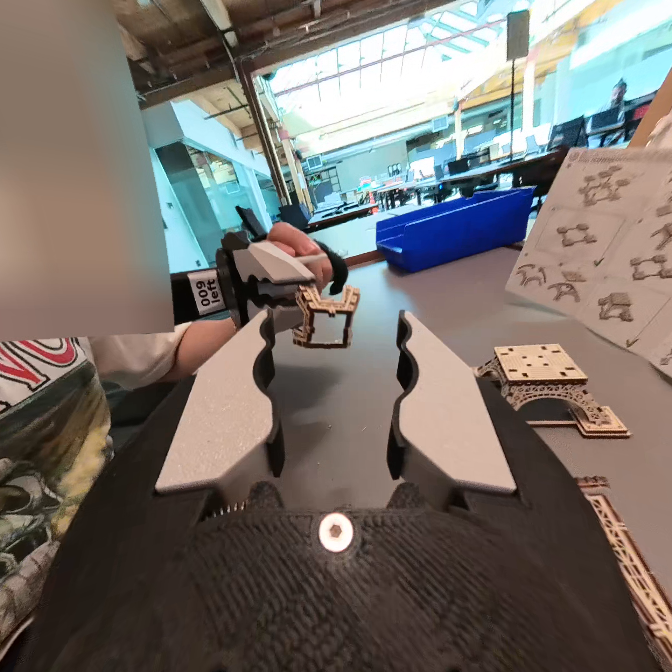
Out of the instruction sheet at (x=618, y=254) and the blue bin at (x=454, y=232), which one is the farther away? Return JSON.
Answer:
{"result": "blue bin"}
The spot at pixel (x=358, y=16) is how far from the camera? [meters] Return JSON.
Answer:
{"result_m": 3.96}
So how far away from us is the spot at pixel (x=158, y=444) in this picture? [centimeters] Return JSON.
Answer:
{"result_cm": 7}
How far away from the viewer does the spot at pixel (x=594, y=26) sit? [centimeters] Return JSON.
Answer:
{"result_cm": 431}
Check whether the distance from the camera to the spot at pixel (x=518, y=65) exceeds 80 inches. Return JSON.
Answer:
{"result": true}
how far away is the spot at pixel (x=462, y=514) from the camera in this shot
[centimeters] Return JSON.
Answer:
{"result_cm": 6}
